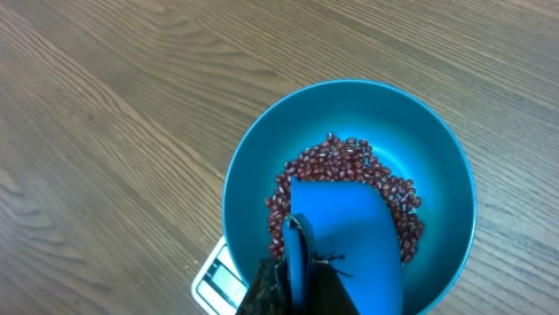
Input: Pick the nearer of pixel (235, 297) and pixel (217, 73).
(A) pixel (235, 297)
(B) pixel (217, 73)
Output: A
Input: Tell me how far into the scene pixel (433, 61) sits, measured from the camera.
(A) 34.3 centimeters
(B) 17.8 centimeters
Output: A
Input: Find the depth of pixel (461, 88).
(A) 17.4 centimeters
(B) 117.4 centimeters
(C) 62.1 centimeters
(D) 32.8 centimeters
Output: D
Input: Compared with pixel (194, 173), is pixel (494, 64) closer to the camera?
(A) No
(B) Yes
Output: B
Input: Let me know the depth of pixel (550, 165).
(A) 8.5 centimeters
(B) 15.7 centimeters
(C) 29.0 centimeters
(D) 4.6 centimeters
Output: C
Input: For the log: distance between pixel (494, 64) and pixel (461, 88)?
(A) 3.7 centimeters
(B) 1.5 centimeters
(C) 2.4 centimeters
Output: A
